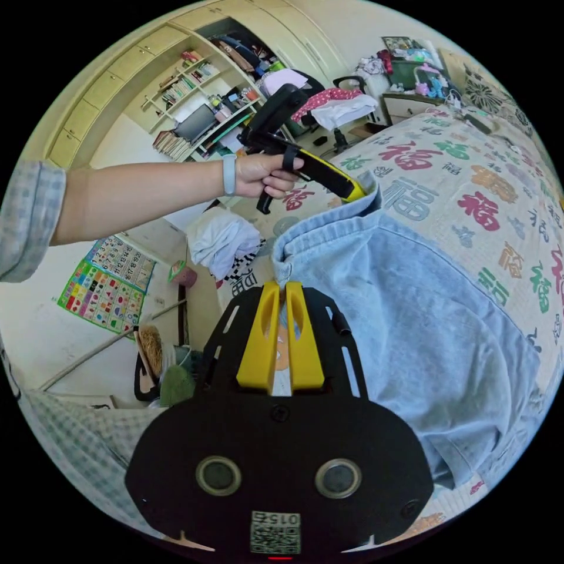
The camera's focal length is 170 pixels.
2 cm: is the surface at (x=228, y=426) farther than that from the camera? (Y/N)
Y.
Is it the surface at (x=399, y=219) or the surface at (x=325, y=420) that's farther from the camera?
The surface at (x=399, y=219).
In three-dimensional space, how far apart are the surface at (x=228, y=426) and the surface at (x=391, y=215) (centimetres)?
54.9 cm.
